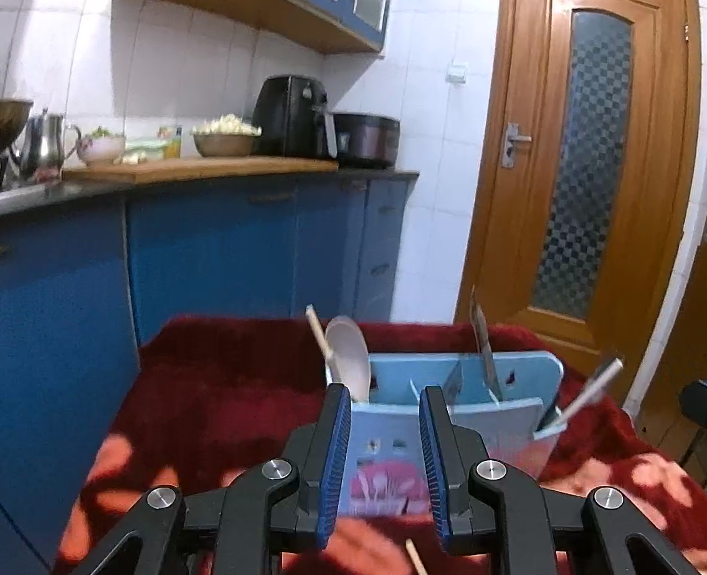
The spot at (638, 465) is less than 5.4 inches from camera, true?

Nope.

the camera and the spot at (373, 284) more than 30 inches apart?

Yep.

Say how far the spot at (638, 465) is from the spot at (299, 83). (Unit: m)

1.238 meters.

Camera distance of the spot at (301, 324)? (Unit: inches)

21.6 inches.

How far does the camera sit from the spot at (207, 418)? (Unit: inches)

13.3 inches.

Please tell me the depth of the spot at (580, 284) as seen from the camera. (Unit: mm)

1353 millimeters.

